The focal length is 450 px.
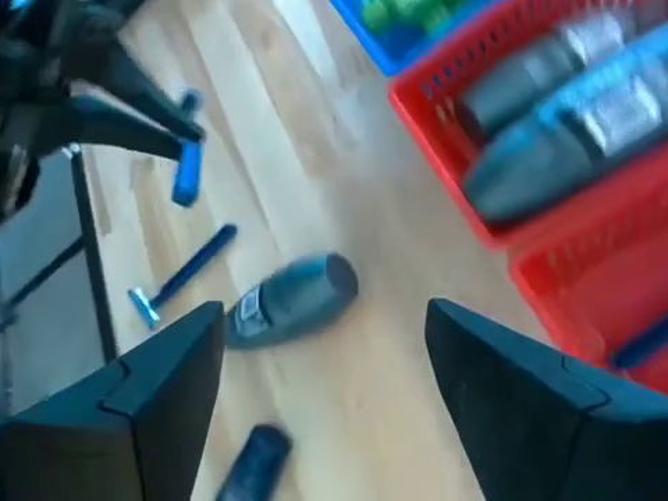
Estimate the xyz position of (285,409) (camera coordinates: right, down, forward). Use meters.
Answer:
(-0.033, 0.108, 0.305)

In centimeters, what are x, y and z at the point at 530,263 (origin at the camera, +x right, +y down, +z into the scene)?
(8.7, 0.6, 20.9)

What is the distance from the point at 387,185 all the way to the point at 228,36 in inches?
9.23

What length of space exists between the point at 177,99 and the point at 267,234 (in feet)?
0.63

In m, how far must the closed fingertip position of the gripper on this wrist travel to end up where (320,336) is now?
0.20

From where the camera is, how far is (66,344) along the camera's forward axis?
5.823 feet

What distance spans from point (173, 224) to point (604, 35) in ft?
1.08

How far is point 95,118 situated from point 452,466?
0.856 ft

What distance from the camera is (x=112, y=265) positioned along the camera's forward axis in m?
0.42

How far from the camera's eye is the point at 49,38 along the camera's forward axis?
186mm

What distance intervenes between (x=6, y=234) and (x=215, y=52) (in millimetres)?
2429

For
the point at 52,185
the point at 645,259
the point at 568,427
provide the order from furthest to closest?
the point at 52,185 → the point at 645,259 → the point at 568,427

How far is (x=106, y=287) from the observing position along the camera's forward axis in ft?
1.37

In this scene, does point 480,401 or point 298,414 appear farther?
point 298,414

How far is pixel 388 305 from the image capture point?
29.0 cm

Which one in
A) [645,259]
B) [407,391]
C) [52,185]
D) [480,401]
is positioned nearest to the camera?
[480,401]

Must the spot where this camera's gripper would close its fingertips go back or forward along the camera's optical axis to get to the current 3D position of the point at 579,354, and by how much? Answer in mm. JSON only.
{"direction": "forward", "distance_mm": 84}

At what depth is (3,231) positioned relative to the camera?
2258mm

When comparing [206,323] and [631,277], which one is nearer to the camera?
[206,323]

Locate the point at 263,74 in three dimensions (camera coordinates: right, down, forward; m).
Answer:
(-0.061, -0.152, 0.385)

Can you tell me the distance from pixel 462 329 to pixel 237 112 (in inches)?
13.67

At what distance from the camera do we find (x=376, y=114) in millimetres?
325

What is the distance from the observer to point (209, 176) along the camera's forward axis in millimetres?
388

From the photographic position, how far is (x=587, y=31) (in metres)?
0.24

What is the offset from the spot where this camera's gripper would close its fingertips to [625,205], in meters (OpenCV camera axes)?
(0.120, -0.037, 0.088)

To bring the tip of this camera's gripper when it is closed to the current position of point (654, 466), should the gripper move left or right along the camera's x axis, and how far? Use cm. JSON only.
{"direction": "right", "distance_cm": 3.5}

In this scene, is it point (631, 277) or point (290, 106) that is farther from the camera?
point (290, 106)
